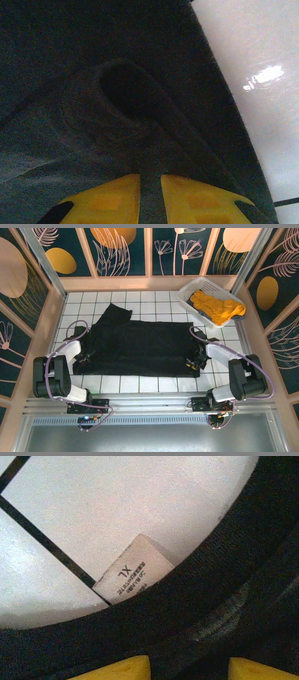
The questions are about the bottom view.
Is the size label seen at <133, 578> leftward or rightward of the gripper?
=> The answer is left.
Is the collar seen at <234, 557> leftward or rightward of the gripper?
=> The answer is right.
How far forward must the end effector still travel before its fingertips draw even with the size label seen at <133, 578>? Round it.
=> 2 centimetres along the approach axis.
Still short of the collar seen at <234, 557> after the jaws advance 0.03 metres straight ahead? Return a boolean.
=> false
